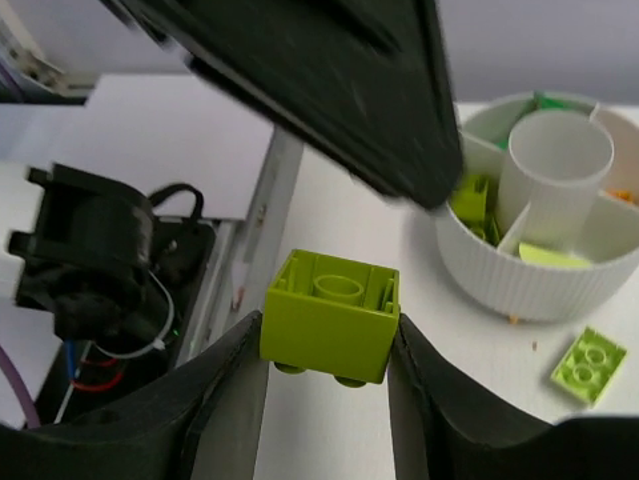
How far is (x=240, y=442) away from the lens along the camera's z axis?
0.109 m

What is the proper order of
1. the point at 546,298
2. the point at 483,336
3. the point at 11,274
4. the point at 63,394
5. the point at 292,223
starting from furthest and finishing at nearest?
the point at 292,223 → the point at 63,394 → the point at 483,336 → the point at 546,298 → the point at 11,274

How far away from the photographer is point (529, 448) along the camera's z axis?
0.129 feet

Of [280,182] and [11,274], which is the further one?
[280,182]

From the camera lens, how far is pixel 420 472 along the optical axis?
0.081 m

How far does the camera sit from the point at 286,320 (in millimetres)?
124

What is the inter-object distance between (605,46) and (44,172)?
47.6 centimetres

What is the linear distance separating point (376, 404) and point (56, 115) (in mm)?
472

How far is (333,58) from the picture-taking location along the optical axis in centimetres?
11.1

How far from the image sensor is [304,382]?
377 mm

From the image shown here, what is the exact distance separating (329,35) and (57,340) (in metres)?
0.404

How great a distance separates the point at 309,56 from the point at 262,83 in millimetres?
12

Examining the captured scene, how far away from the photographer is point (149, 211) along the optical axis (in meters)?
0.345

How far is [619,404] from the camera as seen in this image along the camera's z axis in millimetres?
330

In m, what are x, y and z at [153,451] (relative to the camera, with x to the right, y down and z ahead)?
(-0.020, 0.025, 0.062)

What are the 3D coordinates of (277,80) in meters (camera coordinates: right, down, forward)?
(-0.008, -0.032, 0.107)

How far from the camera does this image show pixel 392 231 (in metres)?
0.440

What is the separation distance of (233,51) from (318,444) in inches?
11.96

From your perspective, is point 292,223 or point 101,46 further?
point 101,46

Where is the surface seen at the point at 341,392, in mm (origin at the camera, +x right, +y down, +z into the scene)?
(16, 109, 368)

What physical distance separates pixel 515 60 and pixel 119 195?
391 millimetres

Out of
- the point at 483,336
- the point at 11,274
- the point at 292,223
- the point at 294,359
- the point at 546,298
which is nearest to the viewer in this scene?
the point at 294,359

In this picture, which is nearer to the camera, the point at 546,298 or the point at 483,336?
the point at 546,298
